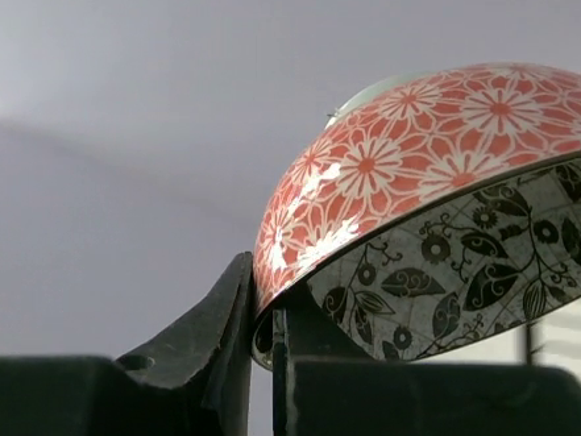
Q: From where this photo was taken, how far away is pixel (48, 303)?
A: around 86.7 cm
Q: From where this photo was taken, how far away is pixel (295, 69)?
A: around 73.8 cm
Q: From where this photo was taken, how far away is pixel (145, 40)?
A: around 73.6 cm
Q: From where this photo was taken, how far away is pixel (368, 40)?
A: around 68.0 cm
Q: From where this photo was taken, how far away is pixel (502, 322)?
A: around 16.8 cm
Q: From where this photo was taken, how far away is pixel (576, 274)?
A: around 15.8 cm
